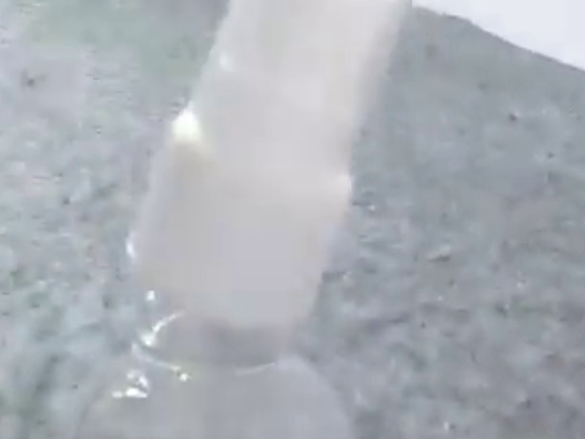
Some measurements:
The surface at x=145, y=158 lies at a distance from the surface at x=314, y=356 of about six inches.
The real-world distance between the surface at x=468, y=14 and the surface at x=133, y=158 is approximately ten inches.
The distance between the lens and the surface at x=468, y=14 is twenty-two inches.
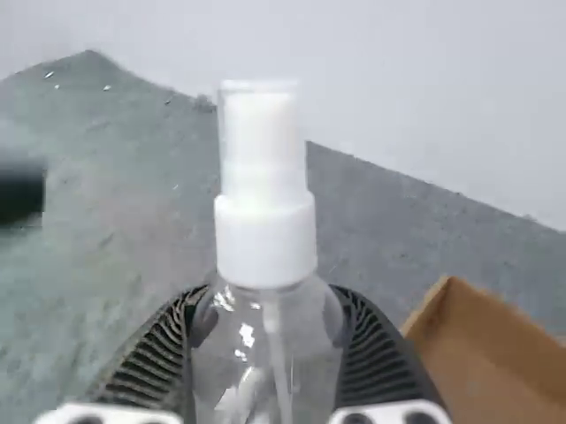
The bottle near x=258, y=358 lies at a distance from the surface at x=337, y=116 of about seventeen inches.
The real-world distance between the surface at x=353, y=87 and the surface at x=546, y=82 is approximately eight inches.
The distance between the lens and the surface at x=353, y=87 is nineteen inches.
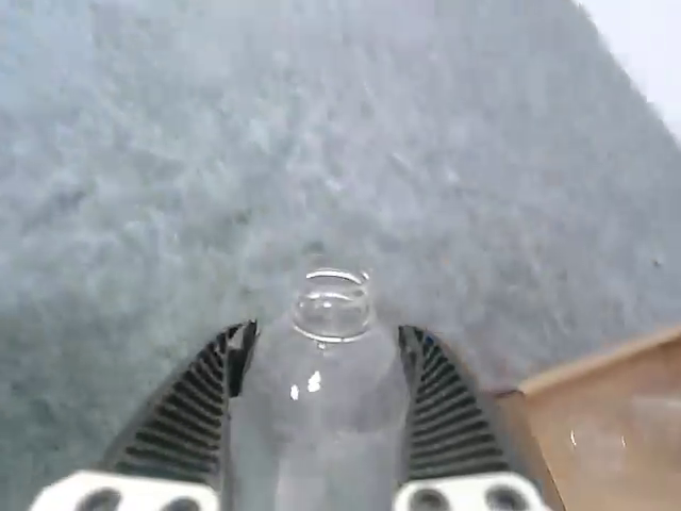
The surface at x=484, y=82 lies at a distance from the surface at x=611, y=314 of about nine inches.
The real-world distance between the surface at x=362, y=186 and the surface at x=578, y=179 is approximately eight inches.
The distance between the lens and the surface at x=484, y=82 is seventeen inches.
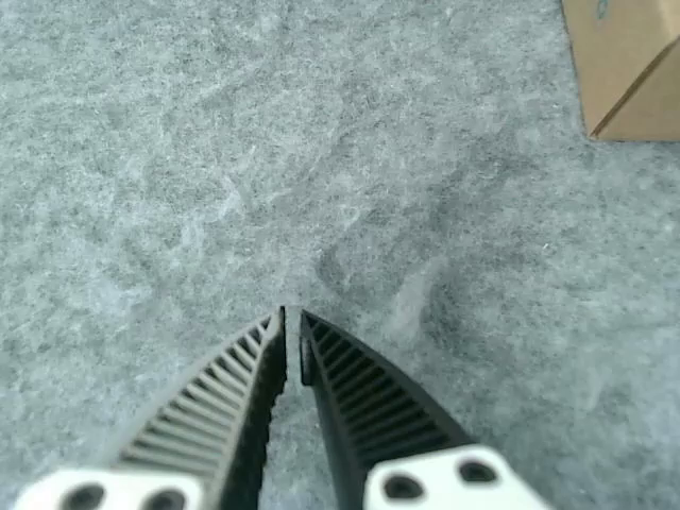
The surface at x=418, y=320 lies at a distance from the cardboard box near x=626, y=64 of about four inches.
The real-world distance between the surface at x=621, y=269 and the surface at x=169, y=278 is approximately six inches.
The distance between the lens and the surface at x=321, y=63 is seven inches.
